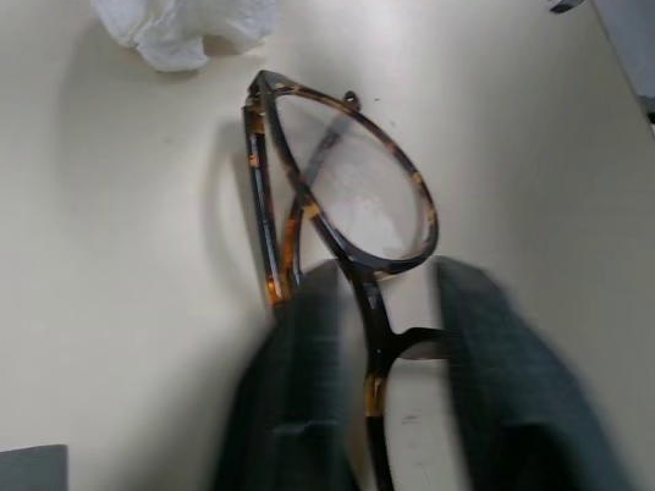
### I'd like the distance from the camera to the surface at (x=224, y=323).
Approx. 0.111 m

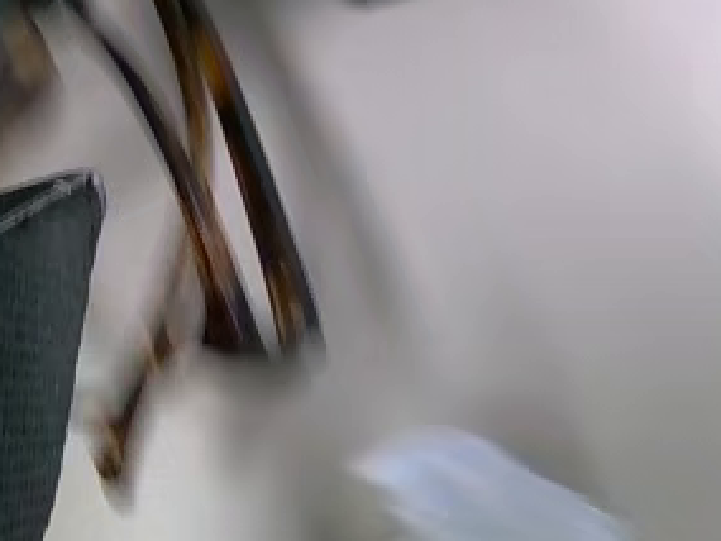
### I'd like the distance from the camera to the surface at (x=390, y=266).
Approx. 0.176 m

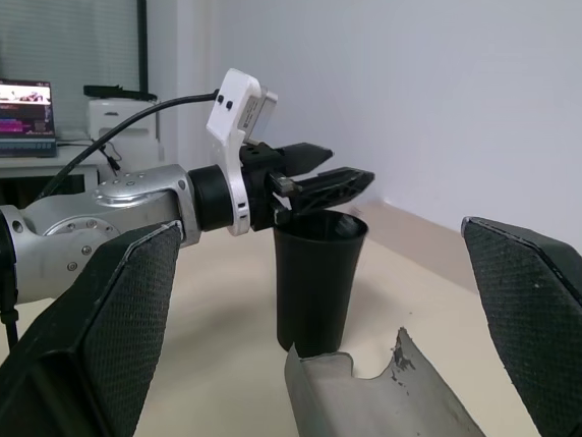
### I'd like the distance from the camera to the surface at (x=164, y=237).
Approx. 0.090 m

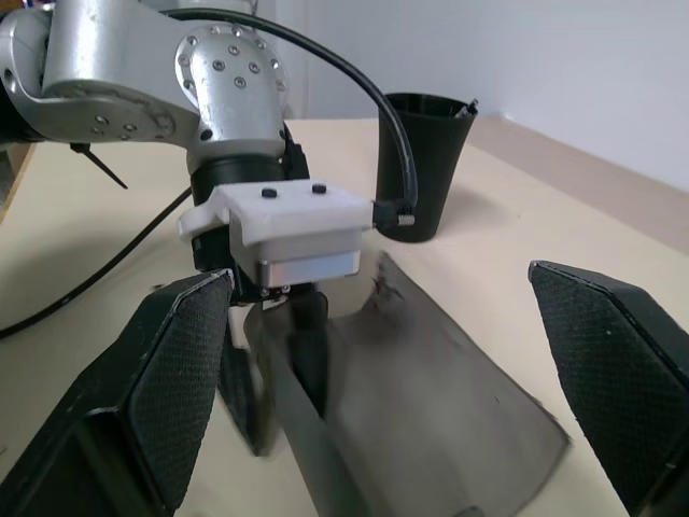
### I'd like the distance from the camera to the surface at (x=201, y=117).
Approx. 0.189 m

